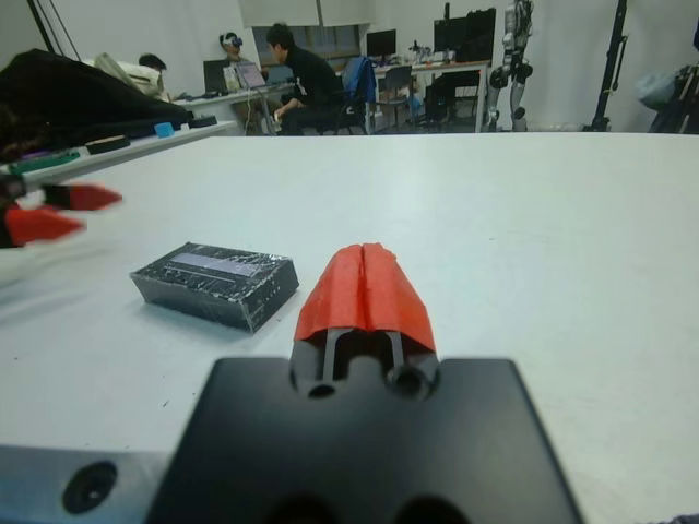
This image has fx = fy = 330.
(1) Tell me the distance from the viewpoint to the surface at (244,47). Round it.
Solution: Roughly 3.47 m from the viewpoint.
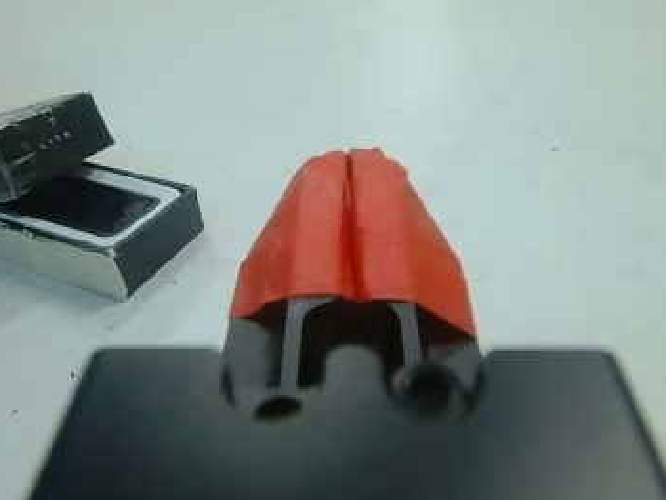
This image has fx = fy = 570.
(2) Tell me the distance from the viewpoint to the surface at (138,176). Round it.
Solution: Roughly 0.25 m from the viewpoint.
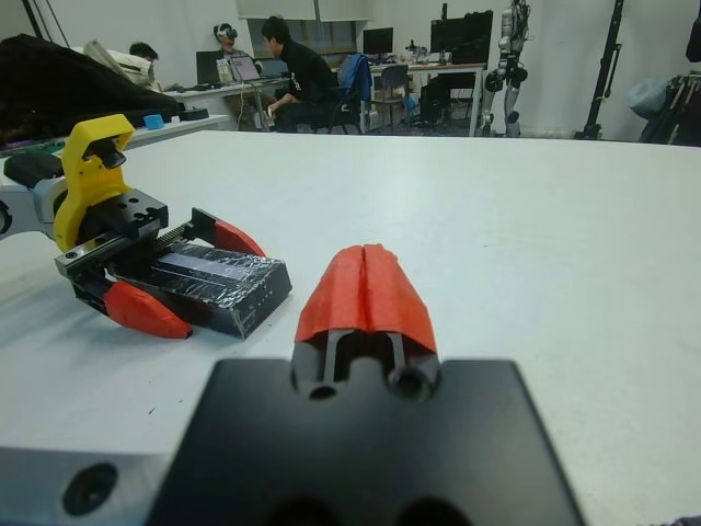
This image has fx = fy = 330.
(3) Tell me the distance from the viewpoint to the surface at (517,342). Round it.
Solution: Roughly 0.19 m from the viewpoint.
